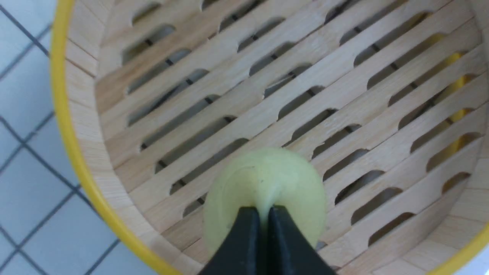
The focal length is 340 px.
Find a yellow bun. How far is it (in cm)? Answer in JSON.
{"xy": [269, 178], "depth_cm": 11.9}
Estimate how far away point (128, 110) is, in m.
0.19
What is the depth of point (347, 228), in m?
0.19
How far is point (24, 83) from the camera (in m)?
0.22
